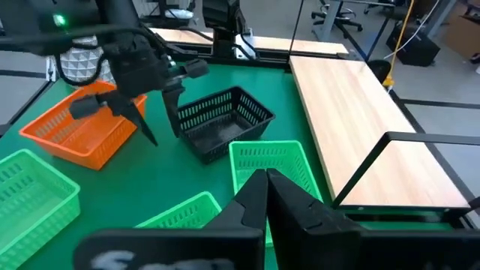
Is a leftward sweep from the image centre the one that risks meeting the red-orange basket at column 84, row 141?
yes
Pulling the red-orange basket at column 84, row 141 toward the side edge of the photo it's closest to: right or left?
left
